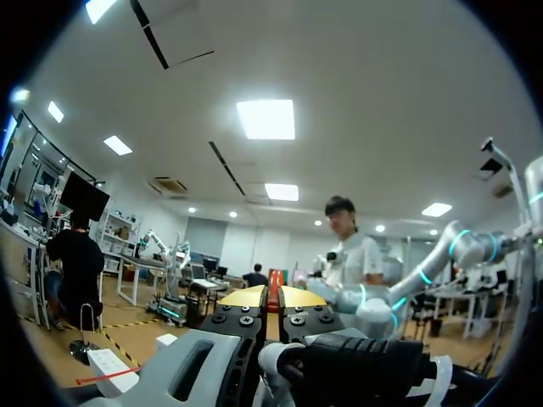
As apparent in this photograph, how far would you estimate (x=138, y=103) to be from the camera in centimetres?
149.7

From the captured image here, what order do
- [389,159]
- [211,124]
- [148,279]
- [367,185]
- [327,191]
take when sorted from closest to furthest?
1. [211,124]
2. [389,159]
3. [367,185]
4. [327,191]
5. [148,279]

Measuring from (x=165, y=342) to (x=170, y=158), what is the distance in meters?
3.170

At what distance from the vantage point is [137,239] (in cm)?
377.6

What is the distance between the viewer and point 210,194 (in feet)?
13.455

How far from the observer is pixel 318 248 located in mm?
4879

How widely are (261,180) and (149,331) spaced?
299.3 centimetres

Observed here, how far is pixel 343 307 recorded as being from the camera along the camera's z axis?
1.452ft

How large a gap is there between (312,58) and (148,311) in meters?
3.782

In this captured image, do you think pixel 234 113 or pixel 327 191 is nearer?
pixel 234 113

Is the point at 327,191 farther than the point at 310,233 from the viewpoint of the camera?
No

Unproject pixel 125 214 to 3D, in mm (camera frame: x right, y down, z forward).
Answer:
(-3913, 130, 3471)

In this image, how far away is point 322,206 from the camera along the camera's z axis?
394.9 centimetres

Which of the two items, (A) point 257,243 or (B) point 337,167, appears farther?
(A) point 257,243

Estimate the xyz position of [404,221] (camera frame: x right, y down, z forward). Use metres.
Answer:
(3.319, 0.305, 3.779)

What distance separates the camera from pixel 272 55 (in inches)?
42.72

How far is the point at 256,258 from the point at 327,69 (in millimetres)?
4723

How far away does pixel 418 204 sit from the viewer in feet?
10.236

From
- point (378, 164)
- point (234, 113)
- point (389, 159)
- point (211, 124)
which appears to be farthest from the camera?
point (378, 164)

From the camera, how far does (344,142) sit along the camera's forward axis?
201.2cm

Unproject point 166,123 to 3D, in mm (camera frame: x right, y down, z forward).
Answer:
(-1478, -1178, 1910)

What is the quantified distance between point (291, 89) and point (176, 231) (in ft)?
17.948

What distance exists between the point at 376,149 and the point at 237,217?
3.999 meters
